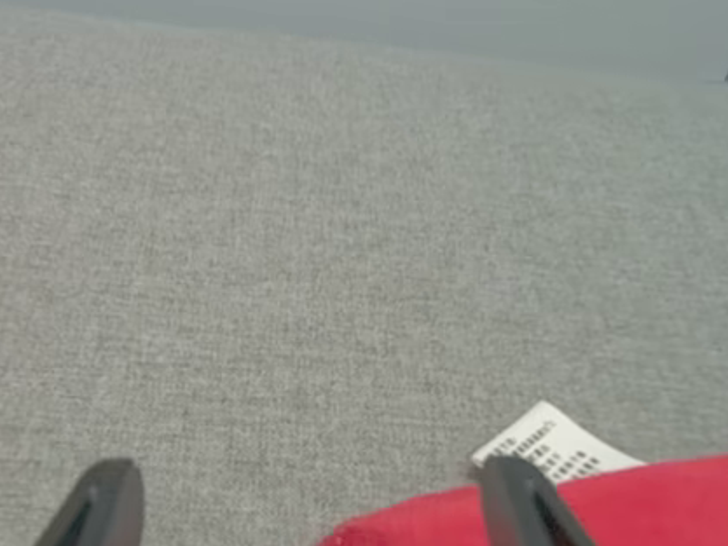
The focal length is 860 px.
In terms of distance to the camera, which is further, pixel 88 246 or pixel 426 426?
pixel 88 246

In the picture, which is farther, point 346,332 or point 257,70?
point 257,70

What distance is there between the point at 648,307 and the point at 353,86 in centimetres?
12.8

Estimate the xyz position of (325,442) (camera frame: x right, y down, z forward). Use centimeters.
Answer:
(-0.8, 3.4, 16.8)

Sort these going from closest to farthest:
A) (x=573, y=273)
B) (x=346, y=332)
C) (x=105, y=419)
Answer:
1. (x=105, y=419)
2. (x=346, y=332)
3. (x=573, y=273)

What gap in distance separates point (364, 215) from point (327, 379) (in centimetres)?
6.3

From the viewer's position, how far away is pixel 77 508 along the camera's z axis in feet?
0.295

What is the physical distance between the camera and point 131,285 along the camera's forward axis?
0.646 feet

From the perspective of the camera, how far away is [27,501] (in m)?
0.148

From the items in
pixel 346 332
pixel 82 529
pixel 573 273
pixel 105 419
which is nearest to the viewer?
pixel 82 529

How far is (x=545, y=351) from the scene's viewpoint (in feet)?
0.647

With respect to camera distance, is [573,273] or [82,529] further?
[573,273]

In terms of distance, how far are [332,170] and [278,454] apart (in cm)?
10.6

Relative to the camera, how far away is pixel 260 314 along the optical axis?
0.638 ft

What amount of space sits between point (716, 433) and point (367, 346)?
7.8 cm

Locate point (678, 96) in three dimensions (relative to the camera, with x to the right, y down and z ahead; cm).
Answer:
(11.2, -6.2, 32.4)

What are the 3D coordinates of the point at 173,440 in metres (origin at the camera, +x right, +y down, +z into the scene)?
(-0.037, 0.033, 0.163)

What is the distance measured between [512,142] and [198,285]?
0.122m

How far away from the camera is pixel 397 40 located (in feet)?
1.994

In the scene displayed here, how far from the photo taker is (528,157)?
0.882 ft

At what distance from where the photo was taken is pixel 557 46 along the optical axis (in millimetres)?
614

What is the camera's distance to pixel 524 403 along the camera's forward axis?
183 millimetres

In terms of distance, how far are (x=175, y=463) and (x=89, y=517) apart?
0.071 meters
